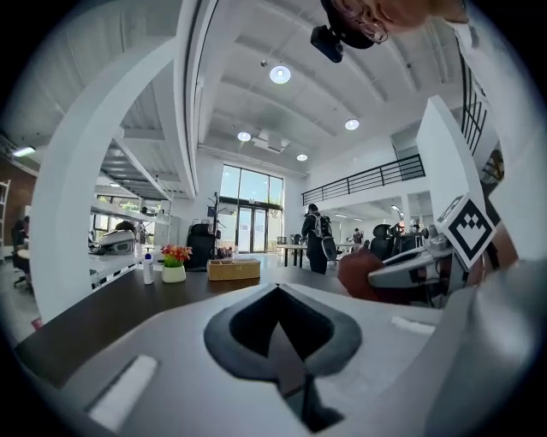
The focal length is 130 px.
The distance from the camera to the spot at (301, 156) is 572.0 centimeters.
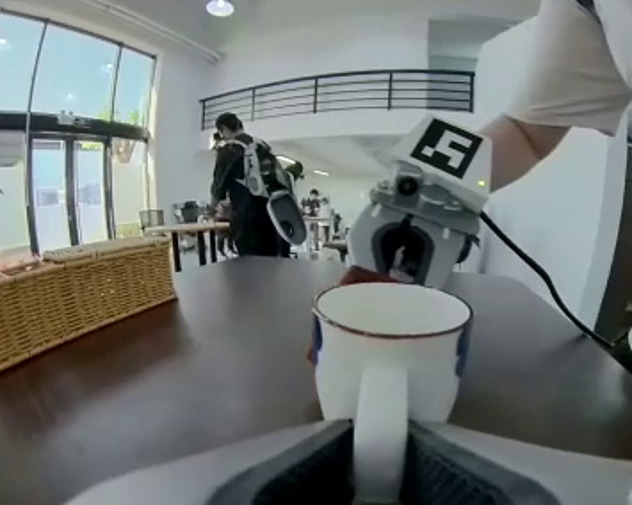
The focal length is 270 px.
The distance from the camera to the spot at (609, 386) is 13.8 centimeters.
